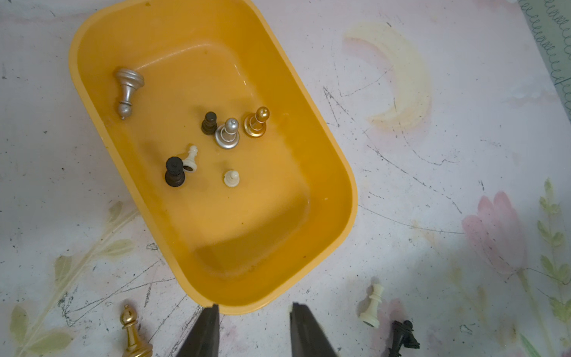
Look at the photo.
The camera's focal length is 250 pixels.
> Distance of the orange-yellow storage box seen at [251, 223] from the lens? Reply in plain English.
In this image, the depth of the orange-yellow storage box seen at [251, 223] is roughly 255 millimetres.
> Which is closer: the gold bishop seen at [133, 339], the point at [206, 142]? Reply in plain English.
Between the gold bishop seen at [133, 339] and the point at [206, 142], the one that comes first in depth is the gold bishop seen at [133, 339].
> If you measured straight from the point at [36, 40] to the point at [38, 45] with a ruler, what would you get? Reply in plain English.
Between the point at [36, 40] and the point at [38, 45], the distance is 4 millimetres.
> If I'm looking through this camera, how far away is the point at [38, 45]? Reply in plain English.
The photo places the point at [38, 45] at a depth of 213 millimetres.
